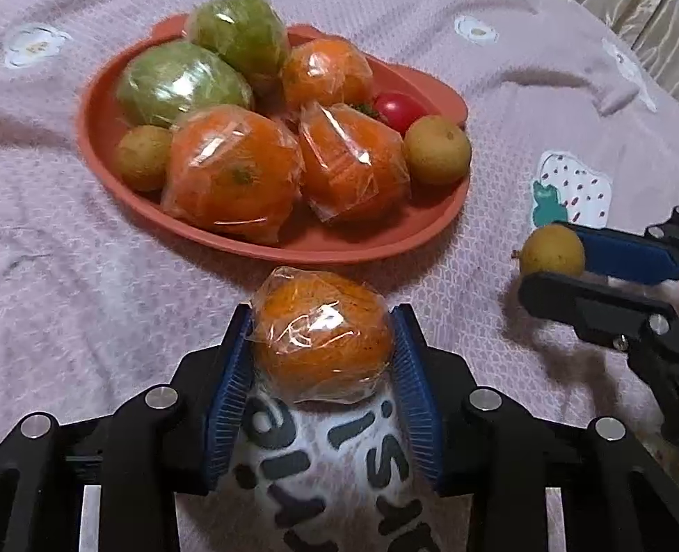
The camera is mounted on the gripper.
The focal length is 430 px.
the point at (620,158) to the point at (456,403) depth separation (inches) = 6.2
the orange plate at (99,127) depth (inches) = 5.2
the point at (456,403) to the orange plate at (99,127) straight line (inches) = 5.7
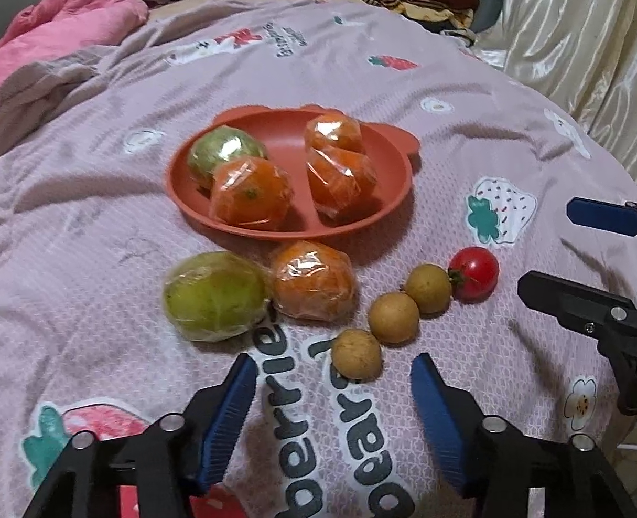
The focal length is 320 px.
the quilt at (516,158) to the divided orange plate at (395,200) depth separation (inches) = 3.3
the wrapped orange at (314,286) depth (inches) = 5.4
the quilt at (516,158) to the wrapped orange at (314,286) straight line (inches) = 9.5
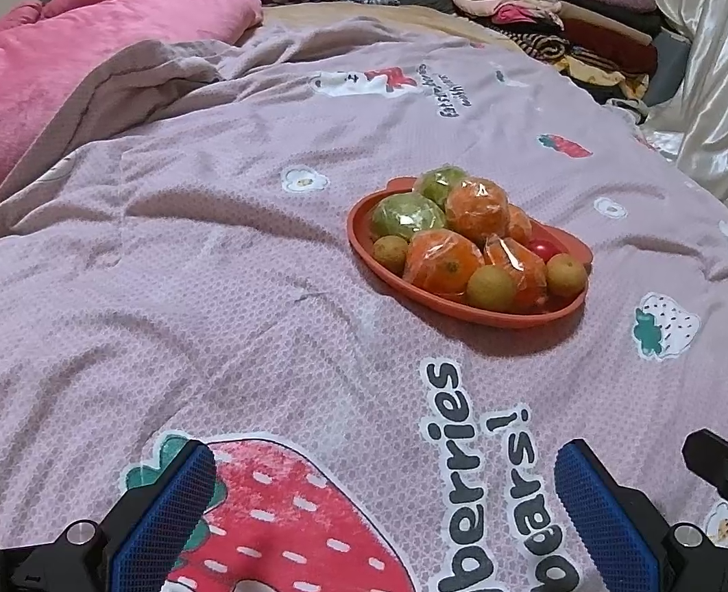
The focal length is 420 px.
the orange plate at (555,315) to the point at (245,571) depth separation (inches) = 3.4
the pink-lilac printed quilt at (247,339) depth (inches) = 7.7
the point at (245,571) to the pink-lilac printed quilt at (247,339) straight line (inches) = 4.2
